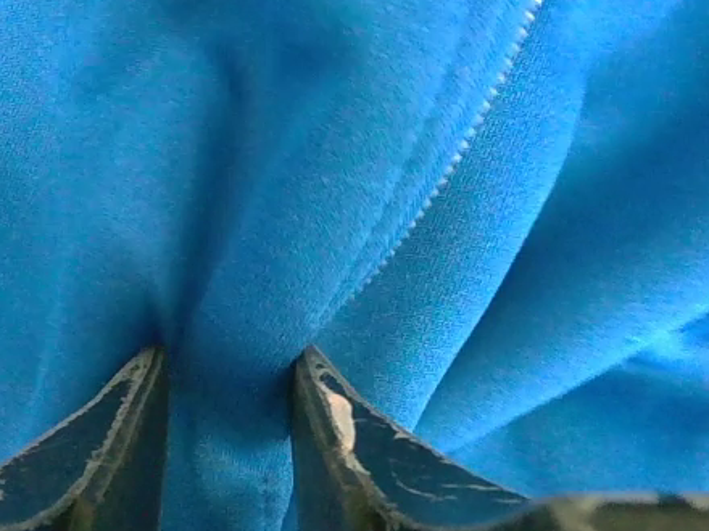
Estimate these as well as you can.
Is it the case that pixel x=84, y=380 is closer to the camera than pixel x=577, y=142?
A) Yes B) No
A

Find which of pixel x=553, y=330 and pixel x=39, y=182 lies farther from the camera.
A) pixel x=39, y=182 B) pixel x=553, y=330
B

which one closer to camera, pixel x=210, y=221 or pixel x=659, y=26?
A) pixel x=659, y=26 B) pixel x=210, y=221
B

